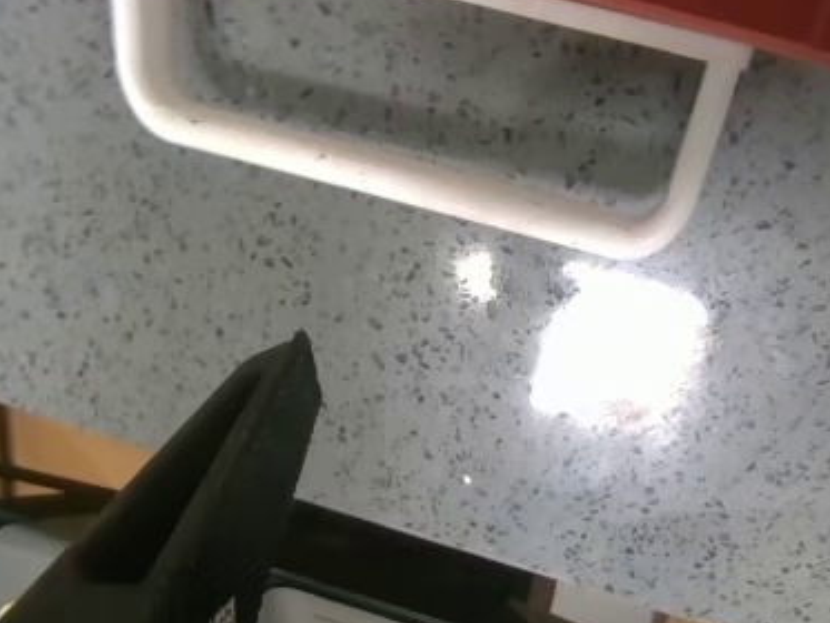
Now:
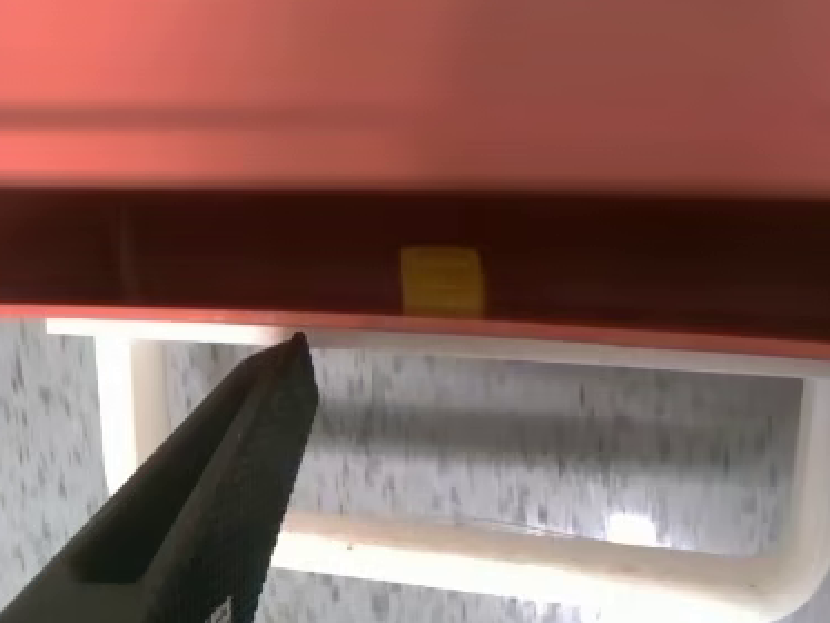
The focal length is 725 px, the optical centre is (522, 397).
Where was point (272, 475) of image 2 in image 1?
on the gripper
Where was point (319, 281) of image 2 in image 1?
out of view
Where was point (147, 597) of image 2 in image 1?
on the gripper
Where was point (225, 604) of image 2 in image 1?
on the gripper
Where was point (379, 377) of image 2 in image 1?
out of view
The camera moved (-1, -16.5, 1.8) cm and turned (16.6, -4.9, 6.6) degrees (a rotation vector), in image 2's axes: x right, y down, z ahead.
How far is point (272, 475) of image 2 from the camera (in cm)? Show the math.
In image 1: it moves with the camera, so can't triangulate
Depth: about 10.2 cm
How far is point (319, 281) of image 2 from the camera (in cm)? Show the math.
In image 1: out of view, so can't triangulate
Depth: about 15.6 cm
